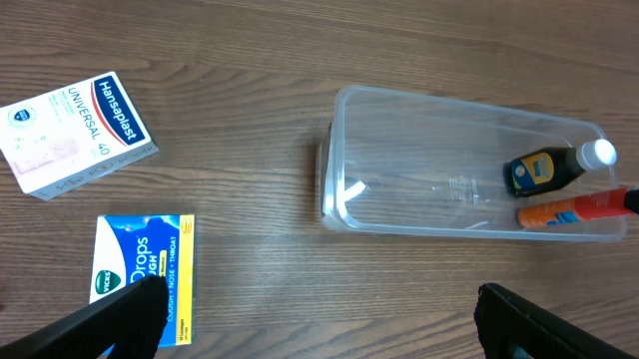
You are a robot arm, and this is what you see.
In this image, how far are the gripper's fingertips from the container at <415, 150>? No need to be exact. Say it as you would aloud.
three hundred forty-five millimetres
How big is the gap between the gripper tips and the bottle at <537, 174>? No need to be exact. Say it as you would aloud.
three hundred eighty-seven millimetres
